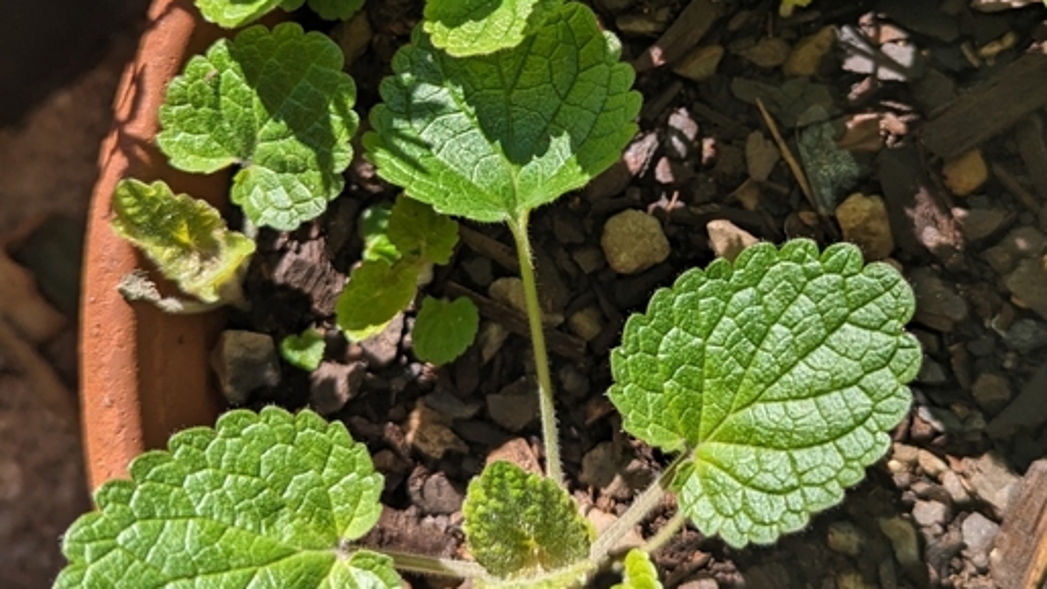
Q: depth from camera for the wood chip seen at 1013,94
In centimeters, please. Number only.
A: 30.2
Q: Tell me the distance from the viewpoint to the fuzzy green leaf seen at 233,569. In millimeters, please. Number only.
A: 257
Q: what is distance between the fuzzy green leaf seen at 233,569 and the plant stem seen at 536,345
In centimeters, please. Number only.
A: 5.1
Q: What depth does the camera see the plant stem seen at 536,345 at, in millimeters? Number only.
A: 280
